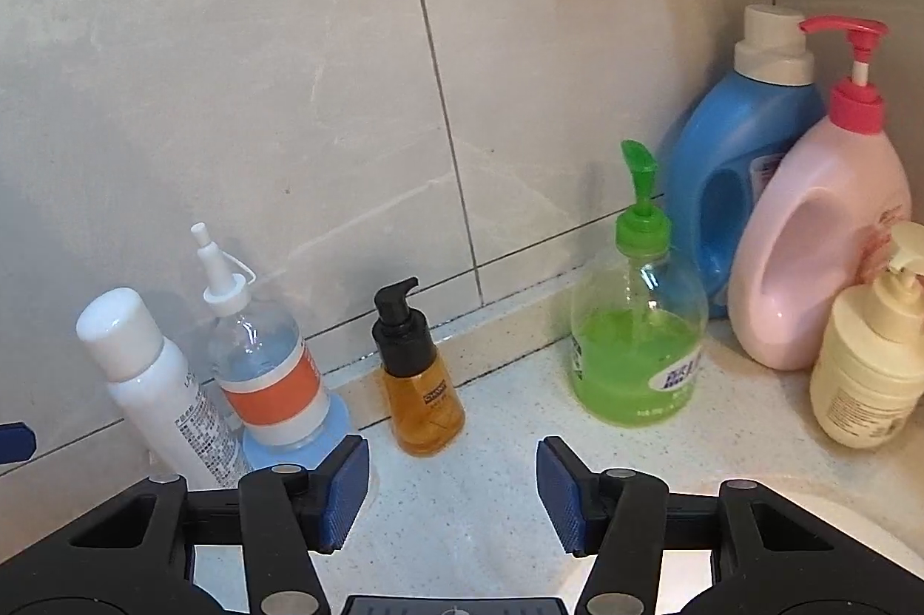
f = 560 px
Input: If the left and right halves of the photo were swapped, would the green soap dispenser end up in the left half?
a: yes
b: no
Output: a
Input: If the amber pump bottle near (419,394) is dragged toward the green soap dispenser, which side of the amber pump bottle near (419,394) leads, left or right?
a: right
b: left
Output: a
